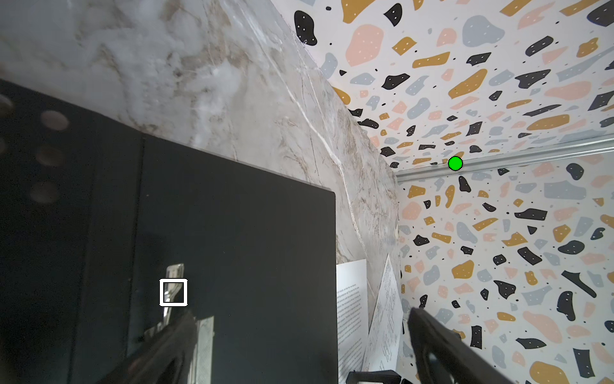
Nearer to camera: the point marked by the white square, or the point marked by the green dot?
the point marked by the white square
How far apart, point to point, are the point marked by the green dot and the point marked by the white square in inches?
about 29.9 inches
